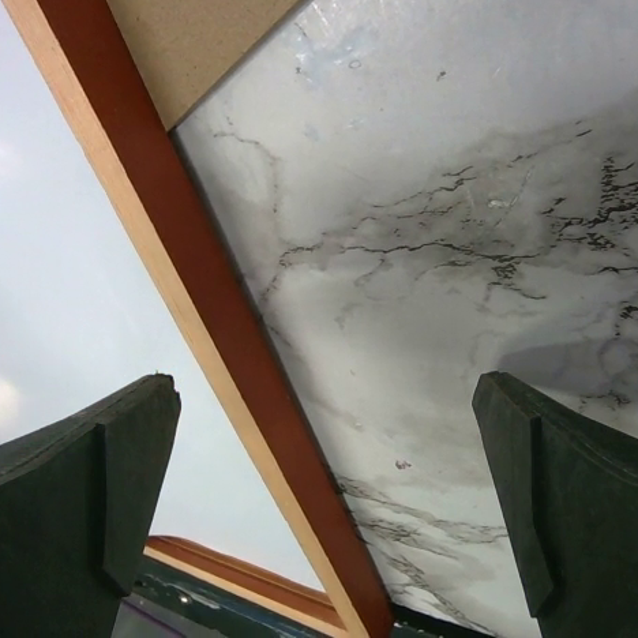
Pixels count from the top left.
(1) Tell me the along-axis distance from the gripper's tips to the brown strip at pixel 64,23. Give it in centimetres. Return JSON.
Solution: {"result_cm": 6.1}
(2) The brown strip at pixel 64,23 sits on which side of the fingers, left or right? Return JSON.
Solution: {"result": "left"}
